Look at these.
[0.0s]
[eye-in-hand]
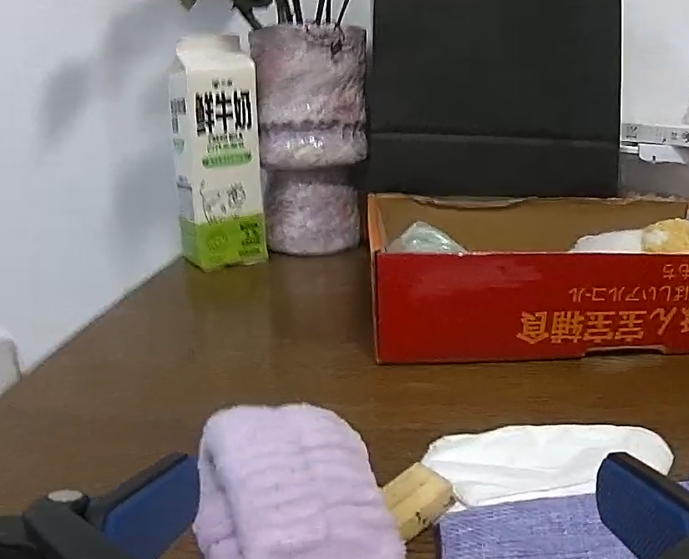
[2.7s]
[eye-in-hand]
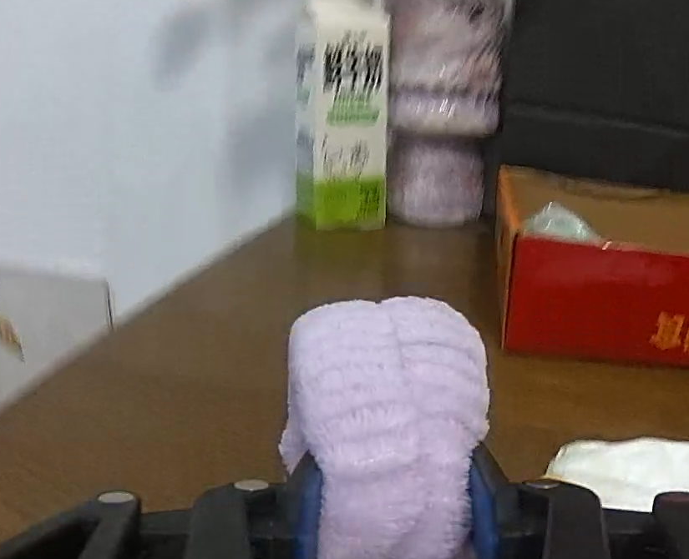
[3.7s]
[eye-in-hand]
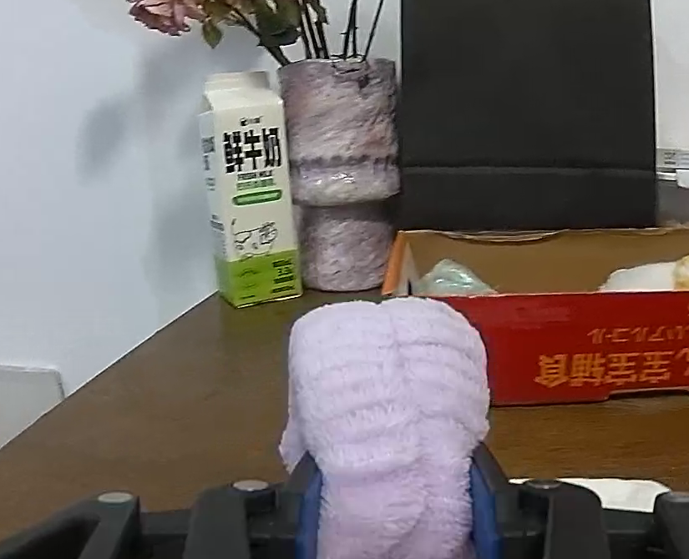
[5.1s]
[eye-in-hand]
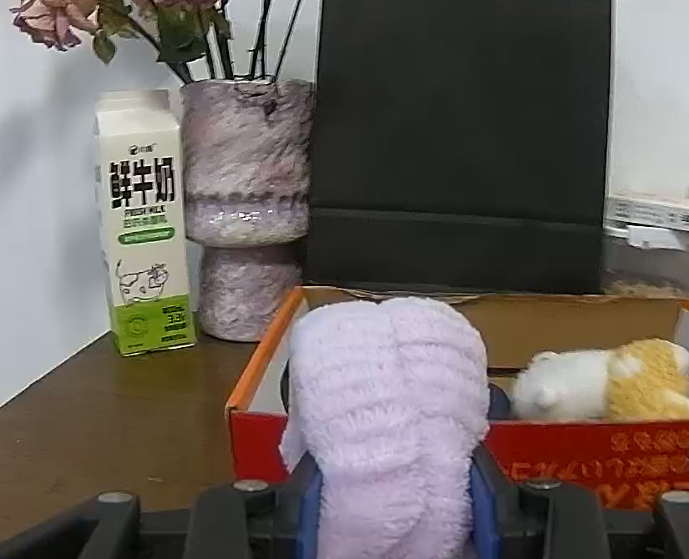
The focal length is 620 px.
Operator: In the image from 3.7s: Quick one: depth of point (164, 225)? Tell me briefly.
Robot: Looks like 31.9 inches.
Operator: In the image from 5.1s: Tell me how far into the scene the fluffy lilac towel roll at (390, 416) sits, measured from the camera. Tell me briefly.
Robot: I'd estimate 5.4 inches.
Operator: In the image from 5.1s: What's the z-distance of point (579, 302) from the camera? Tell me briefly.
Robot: 18.8 inches.
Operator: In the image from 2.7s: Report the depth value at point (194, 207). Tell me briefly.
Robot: That's 32.8 inches.
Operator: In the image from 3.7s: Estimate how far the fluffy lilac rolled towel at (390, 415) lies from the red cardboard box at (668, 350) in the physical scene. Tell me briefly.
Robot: Just about 10.6 inches.
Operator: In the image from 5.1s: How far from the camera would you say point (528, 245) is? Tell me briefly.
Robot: Close to 20.1 inches.
